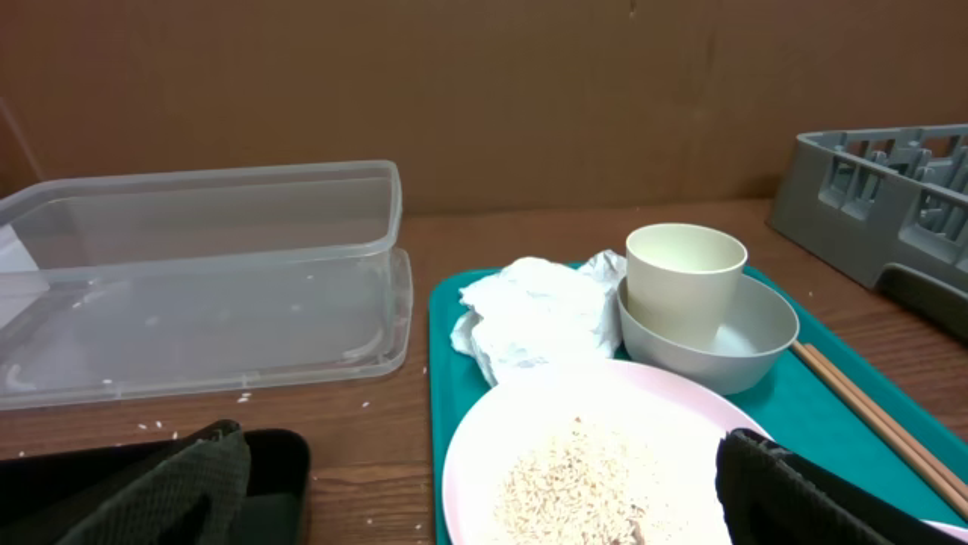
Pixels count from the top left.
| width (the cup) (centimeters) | 6.8 |
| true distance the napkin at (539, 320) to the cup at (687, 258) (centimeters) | 11.6 |
